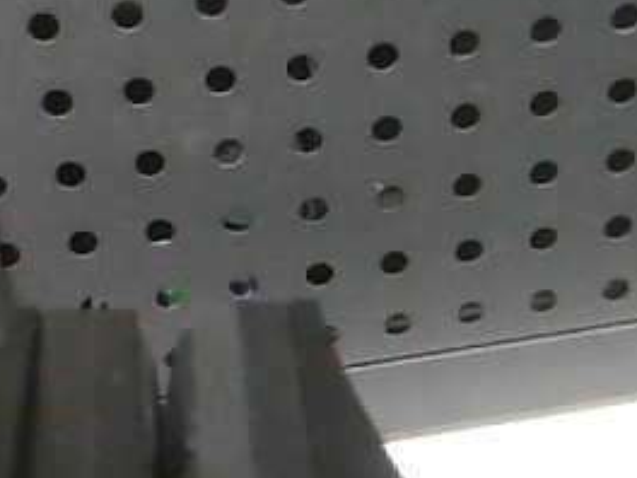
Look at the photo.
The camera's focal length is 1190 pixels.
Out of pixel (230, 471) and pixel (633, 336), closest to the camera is pixel (230, 471).
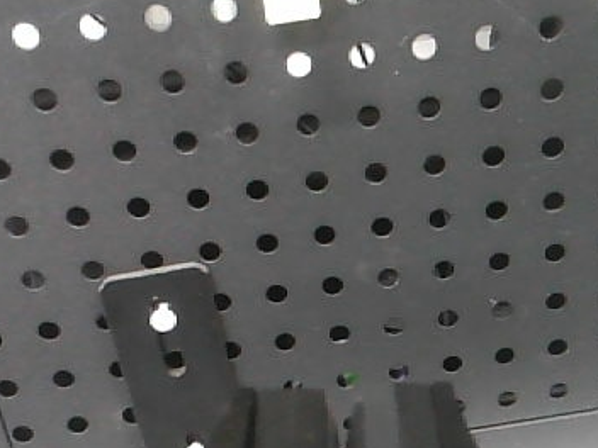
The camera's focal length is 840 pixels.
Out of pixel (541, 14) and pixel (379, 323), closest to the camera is pixel (541, 14).
